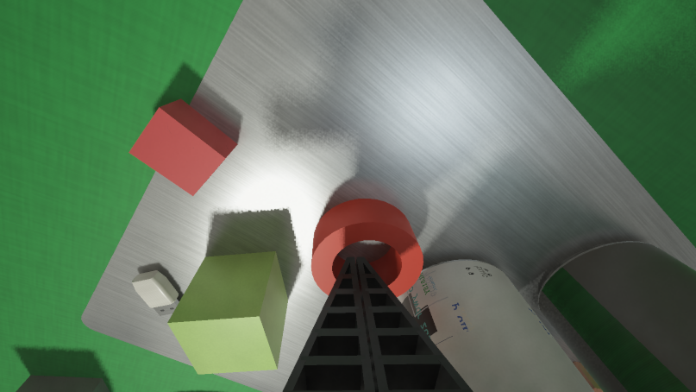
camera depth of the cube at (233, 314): 11.1 cm
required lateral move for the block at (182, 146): left
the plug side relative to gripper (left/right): left
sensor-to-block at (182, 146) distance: 9.9 cm
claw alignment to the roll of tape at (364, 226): right: 0.2 cm / up: 2.5 cm
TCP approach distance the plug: 0.6 cm
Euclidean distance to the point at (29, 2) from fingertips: 15.6 cm
